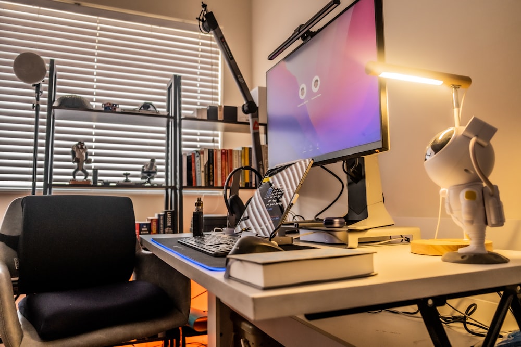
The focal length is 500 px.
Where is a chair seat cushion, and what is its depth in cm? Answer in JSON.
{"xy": [93, 308], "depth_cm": 142.3}
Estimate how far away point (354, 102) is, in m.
1.311
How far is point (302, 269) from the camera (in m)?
0.799
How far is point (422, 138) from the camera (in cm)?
158.8
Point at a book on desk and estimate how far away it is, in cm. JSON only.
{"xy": [298, 266], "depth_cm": 79.5}
